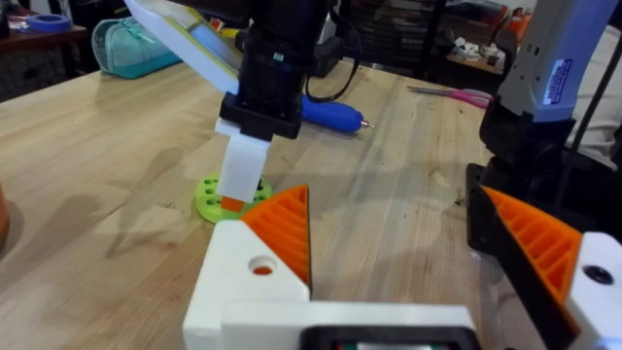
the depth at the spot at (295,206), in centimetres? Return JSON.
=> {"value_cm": 14.7}
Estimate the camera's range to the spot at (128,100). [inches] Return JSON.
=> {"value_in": 23.9}
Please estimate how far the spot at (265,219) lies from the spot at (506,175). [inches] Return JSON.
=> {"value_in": 14.5}
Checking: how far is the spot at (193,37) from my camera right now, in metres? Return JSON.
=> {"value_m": 0.292}
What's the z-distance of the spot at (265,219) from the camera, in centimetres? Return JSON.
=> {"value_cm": 13.9}
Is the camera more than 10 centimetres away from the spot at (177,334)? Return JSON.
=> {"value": true}
